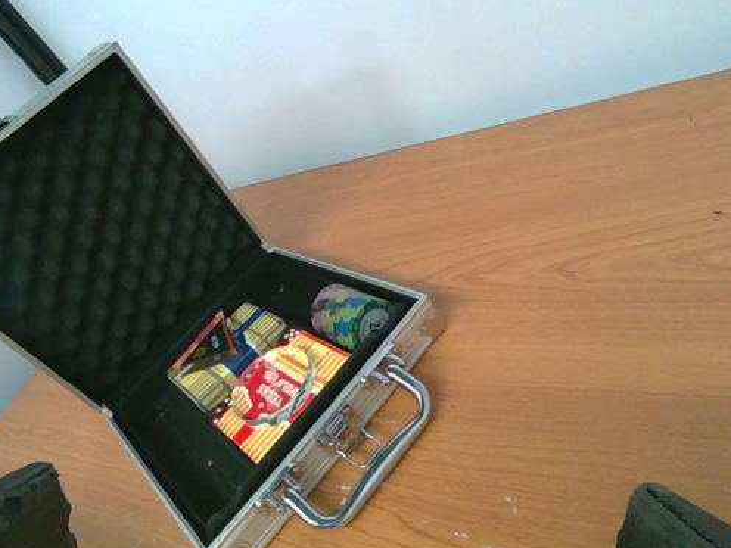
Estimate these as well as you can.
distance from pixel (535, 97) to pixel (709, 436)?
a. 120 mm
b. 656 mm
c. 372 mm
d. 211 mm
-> c
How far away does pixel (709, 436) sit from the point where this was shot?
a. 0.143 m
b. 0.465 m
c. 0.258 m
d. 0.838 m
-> c
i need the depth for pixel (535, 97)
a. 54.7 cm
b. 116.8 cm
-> a
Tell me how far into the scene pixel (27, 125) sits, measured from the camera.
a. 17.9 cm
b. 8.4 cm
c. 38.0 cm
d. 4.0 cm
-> c
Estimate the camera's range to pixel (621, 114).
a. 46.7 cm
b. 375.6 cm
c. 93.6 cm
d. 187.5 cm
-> a
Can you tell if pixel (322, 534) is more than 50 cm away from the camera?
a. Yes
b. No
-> b
